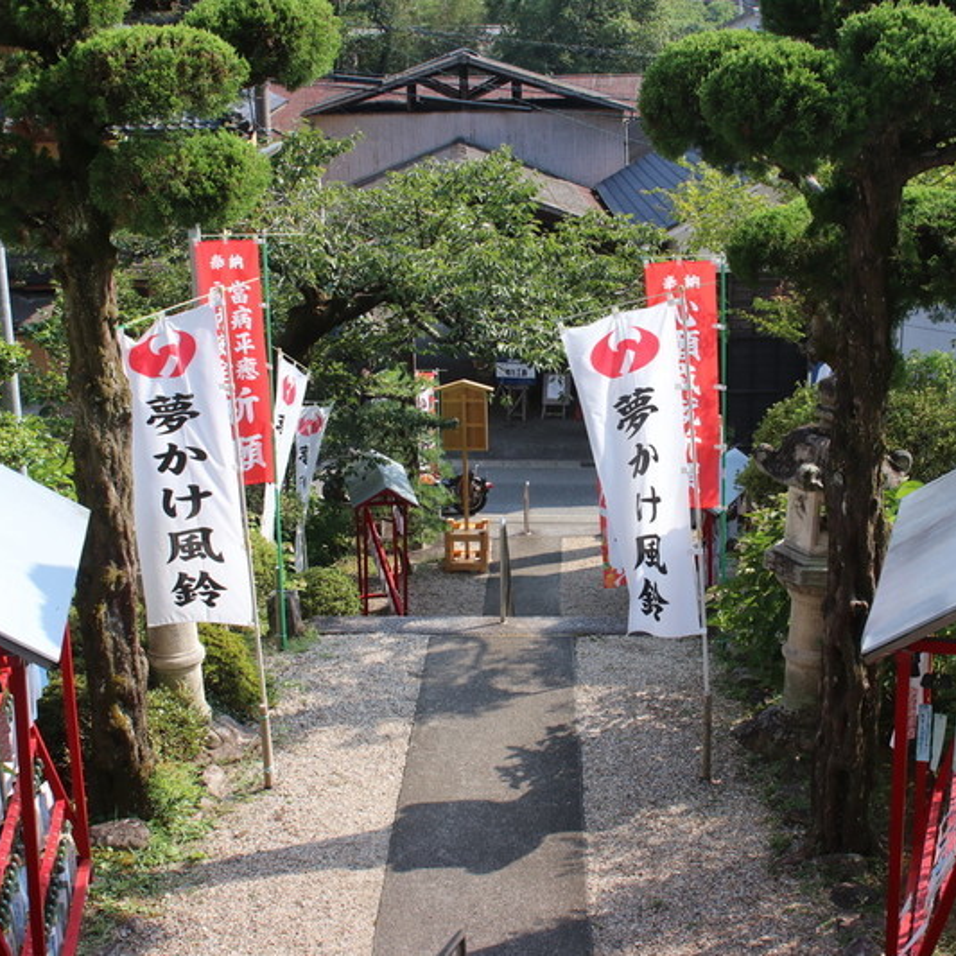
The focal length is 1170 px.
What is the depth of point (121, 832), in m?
7.270
